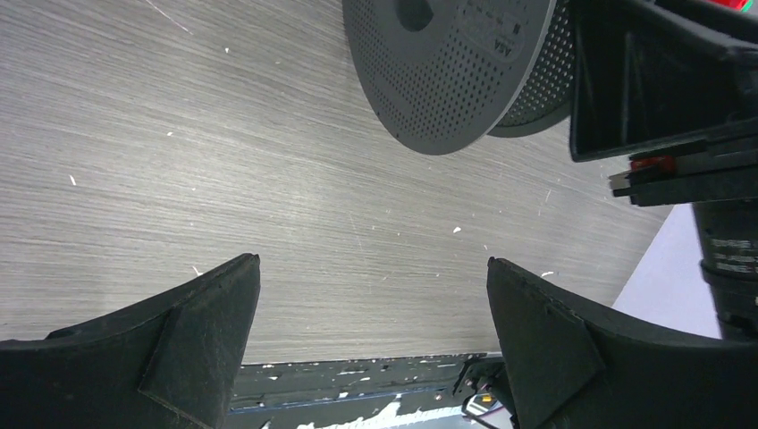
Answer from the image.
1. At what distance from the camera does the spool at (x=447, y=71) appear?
I'd say 20.8 cm.
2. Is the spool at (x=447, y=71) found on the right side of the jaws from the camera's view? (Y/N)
Y
